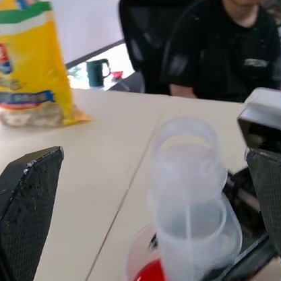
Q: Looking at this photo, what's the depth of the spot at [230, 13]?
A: 0.875 m
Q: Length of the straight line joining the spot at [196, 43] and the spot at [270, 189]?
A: 0.893 m
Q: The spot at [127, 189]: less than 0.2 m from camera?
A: No
